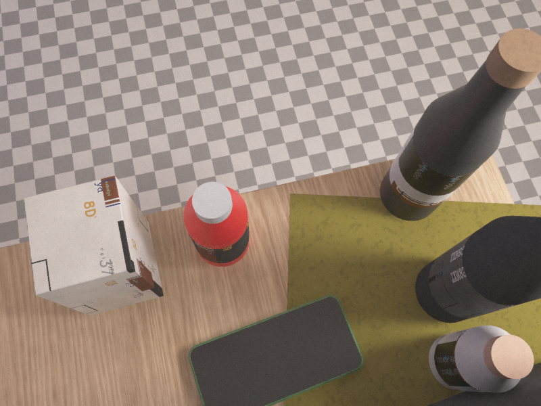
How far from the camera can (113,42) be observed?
1290 mm

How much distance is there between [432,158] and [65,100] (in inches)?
43.09

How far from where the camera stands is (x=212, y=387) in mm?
423

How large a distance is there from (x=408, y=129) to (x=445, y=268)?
0.888 m

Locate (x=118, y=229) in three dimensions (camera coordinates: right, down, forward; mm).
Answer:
(-111, 19, 355)

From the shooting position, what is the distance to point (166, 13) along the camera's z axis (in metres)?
1.326

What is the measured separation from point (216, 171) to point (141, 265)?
797 millimetres

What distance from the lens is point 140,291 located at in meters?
0.415

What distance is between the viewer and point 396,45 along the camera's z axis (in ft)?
4.286

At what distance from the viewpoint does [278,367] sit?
43.0 centimetres

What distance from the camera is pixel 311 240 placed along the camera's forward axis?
47.8 centimetres

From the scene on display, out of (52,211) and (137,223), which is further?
(137,223)

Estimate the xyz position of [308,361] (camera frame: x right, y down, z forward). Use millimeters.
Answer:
(34, 141, 432)

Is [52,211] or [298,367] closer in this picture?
[52,211]

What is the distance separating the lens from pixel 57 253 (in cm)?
34.8

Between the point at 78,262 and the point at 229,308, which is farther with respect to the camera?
the point at 229,308

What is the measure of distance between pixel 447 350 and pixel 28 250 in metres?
0.395
